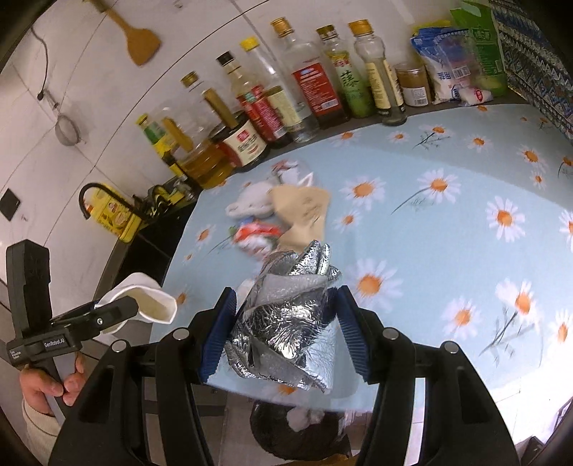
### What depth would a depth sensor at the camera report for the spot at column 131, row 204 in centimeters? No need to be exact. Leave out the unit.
65

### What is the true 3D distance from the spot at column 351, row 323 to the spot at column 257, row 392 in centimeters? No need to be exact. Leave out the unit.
18

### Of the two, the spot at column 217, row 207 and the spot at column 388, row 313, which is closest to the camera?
spot at column 388, row 313

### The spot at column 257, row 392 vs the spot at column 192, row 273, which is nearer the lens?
spot at column 257, row 392

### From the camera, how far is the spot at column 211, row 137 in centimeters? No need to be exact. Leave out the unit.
42

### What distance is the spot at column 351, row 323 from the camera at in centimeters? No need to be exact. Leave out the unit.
9

